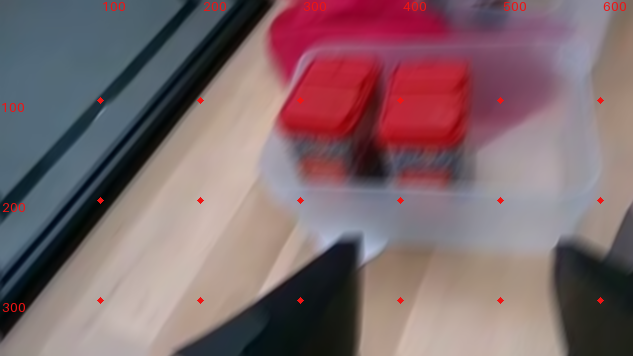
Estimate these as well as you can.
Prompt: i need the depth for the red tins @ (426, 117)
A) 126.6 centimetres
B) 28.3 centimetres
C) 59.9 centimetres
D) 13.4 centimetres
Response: B

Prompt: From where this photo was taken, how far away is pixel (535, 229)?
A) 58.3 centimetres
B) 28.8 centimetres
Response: B

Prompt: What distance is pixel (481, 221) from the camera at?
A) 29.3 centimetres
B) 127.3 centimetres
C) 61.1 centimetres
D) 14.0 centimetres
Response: A

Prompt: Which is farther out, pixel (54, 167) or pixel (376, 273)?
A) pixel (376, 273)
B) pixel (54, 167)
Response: B

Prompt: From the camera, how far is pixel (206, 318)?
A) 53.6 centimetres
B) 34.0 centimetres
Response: B

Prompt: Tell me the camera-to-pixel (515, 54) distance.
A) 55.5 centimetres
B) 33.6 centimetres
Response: B

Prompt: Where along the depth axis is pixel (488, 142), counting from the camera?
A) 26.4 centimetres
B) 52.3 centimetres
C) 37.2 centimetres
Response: C

